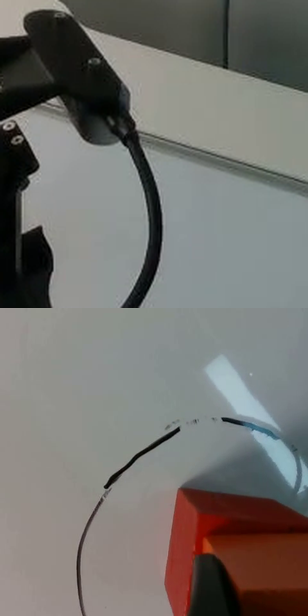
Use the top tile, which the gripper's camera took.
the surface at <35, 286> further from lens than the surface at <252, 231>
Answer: No.
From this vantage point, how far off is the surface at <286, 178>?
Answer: From the lens, the surface at <286, 178> is about 69.3 centimetres away.
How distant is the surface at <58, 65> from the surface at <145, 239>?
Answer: The vector from the surface at <145, 239> to the surface at <58, 65> has a length of 24.0 centimetres.
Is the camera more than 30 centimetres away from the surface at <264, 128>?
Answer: Yes.
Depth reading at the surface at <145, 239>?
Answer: Measured from the camera, the surface at <145, 239> is 65.0 centimetres away.
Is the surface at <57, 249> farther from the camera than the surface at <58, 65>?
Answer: Yes.
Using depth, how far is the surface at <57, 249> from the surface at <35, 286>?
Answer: Taking depth into account, the surface at <57, 249> and the surface at <35, 286> are 18.2 centimetres apart.
